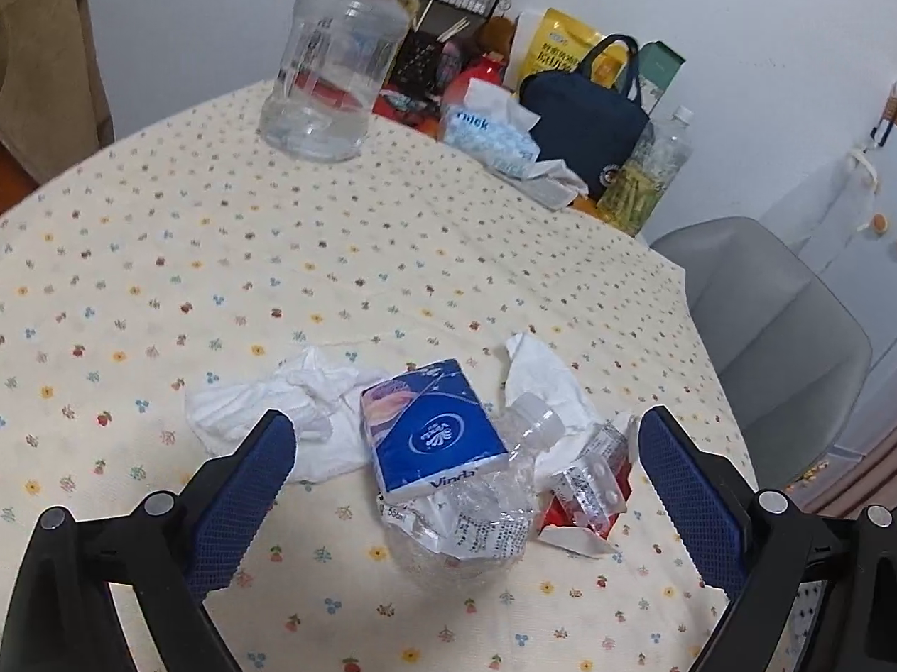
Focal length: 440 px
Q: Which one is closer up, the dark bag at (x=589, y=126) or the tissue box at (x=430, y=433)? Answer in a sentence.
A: Between the dark bag at (x=589, y=126) and the tissue box at (x=430, y=433), the one closer to the camera is the tissue box.
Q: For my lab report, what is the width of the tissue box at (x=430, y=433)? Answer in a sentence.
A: The span of the tissue box at (x=430, y=433) from edge to edge is 2.1 in.
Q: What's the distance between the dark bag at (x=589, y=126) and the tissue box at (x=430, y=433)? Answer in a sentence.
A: The distance separating the dark bag at (x=589, y=126) and the tissue box at (x=430, y=433) is roughly 24.7 in.
